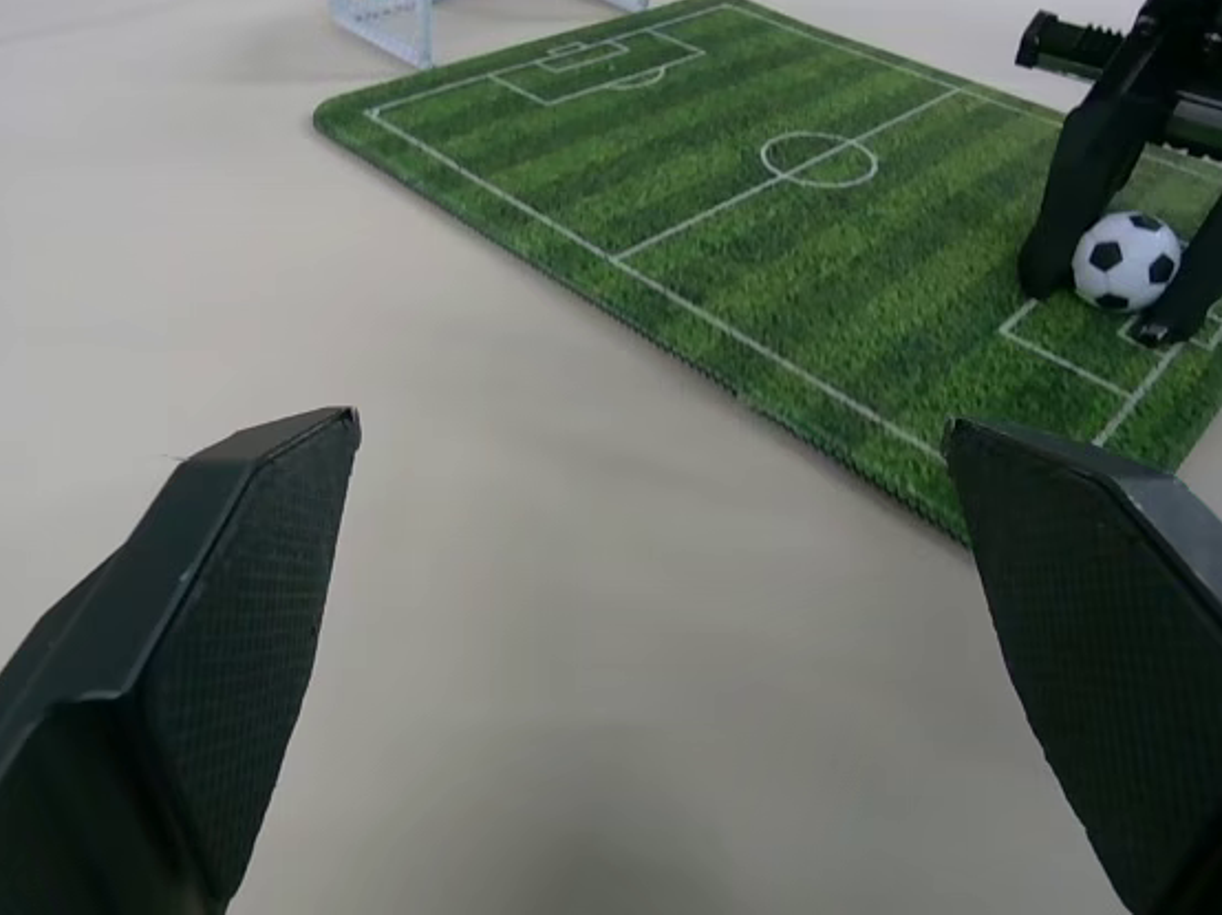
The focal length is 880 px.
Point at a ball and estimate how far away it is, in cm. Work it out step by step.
Pixel: (1126, 259)
Edges: (1108, 306), (1144, 216)
Apparent span = √((1144 − 1108)² + (306 − 216)²) = 97 px
Actual span ≈ 2.1 cm
Distance from the camera = focal length × actual span / apparent span = 880 × 2.1 / 97 = 19.1 cm
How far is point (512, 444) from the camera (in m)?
0.159
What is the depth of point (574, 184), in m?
0.232
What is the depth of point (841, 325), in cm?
18.8
